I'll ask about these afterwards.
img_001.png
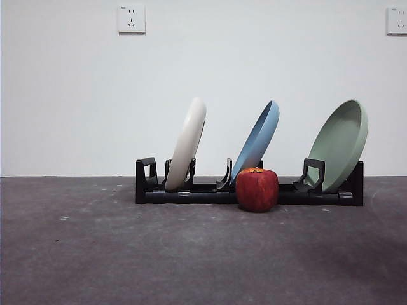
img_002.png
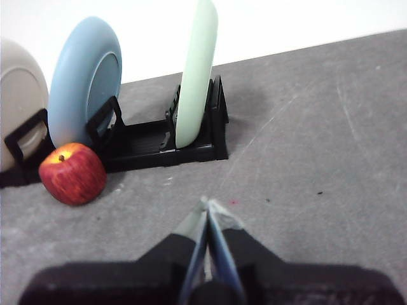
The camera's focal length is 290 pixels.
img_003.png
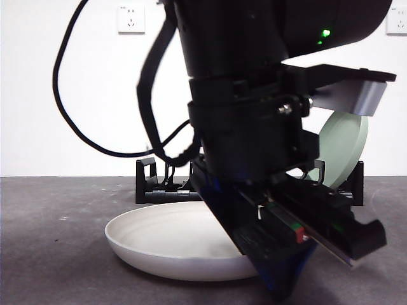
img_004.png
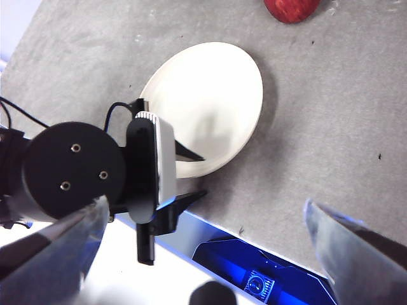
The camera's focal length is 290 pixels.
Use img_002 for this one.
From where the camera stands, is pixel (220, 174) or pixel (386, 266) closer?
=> pixel (386, 266)
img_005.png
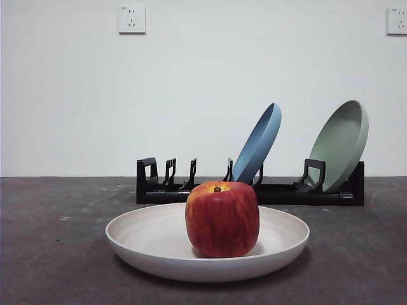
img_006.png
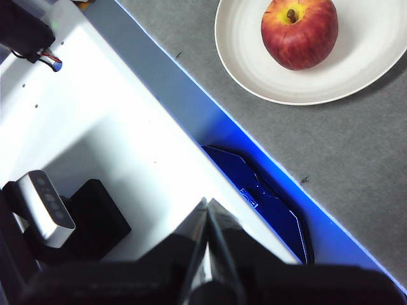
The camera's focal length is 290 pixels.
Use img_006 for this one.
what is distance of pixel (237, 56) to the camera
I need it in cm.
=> 33.0
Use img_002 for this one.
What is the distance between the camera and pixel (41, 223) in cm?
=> 34.9
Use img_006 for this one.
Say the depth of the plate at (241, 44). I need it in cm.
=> 33.3
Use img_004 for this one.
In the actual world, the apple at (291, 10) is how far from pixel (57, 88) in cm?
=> 48.2
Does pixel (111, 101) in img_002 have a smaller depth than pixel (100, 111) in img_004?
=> Yes
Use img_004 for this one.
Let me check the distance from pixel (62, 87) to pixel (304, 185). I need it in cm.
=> 51.6
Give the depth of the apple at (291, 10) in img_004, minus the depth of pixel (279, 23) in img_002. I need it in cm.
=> -34.2
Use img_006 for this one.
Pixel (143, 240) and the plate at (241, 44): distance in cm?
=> 25.6
